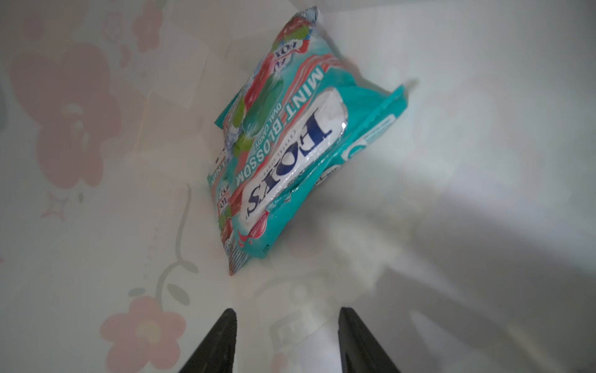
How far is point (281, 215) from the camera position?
6.08 inches

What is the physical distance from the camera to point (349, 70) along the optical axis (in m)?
0.145

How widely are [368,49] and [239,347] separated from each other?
230mm

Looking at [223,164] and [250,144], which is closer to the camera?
[250,144]

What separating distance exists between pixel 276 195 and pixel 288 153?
0.029 metres

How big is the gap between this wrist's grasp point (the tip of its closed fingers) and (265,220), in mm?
75

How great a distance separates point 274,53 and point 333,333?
19.7 cm

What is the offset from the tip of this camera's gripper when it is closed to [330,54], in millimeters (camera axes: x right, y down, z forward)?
(27, -133, 31)

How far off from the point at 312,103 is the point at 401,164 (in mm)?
59

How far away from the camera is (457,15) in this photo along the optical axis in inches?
2.98

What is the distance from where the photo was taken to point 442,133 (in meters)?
0.082

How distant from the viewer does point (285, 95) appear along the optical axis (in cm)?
14.5

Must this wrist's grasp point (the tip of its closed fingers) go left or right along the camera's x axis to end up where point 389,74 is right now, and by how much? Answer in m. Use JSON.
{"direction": "right", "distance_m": 0.056}

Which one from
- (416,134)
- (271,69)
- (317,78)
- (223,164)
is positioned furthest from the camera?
(223,164)

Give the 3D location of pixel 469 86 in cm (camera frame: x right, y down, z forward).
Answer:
(6.3, -3.7, 7.3)

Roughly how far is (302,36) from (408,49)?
0.071 m

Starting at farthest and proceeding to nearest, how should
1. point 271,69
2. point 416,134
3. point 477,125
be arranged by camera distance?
point 271,69
point 416,134
point 477,125

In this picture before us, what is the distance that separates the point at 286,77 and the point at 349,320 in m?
0.141

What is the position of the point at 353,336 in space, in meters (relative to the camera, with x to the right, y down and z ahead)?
(0.024, 0.045, 0.074)

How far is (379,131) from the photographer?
0.105 m

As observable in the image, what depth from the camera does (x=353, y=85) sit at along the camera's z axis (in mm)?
112

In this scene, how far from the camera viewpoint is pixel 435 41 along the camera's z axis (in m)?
0.084

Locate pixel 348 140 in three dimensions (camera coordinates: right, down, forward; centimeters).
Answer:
(3.2, -3.0, 11.0)

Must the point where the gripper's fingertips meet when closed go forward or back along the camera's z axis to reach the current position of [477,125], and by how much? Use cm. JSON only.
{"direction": "back", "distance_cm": 2.3}

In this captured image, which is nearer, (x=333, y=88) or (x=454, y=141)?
(x=454, y=141)

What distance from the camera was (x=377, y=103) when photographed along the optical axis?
0.099 metres

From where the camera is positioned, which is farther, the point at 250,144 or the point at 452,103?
the point at 250,144
